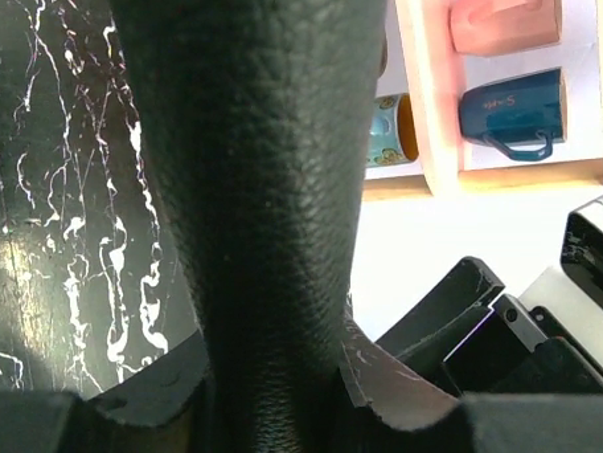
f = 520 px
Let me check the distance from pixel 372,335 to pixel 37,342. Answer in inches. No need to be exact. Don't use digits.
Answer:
Twenty-three inches.
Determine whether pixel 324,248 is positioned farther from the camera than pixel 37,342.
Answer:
No.
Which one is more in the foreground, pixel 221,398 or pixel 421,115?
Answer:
Pixel 221,398.
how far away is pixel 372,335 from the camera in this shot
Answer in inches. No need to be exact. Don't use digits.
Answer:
Thirty-four inches.
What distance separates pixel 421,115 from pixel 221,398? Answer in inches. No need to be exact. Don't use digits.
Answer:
Nineteen inches.
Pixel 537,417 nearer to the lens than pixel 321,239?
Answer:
Yes.
